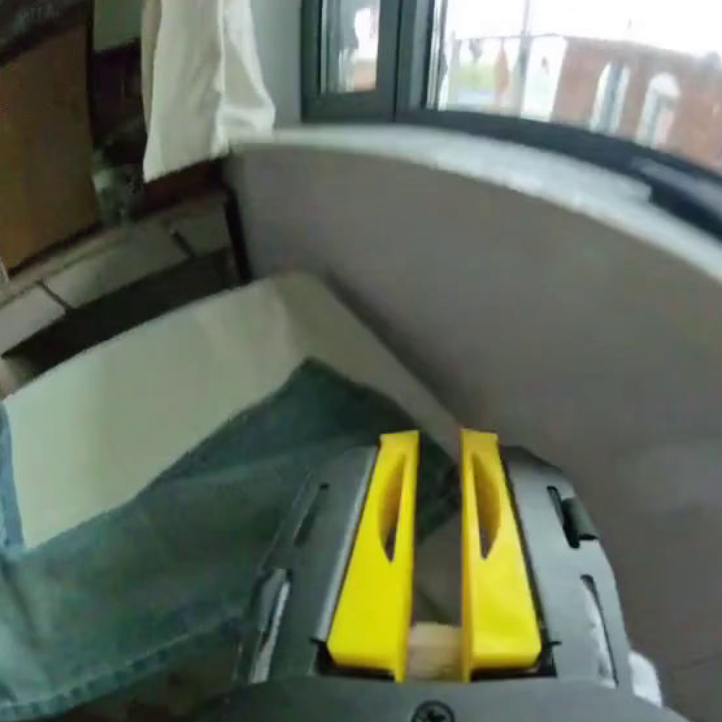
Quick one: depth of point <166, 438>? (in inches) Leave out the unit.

13.6

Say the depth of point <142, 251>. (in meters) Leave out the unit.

1.041

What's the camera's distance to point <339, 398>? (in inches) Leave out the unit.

13.4

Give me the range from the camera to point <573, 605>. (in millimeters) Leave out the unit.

50

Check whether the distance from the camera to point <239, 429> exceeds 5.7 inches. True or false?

true

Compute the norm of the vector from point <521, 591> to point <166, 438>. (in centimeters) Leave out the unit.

37.1

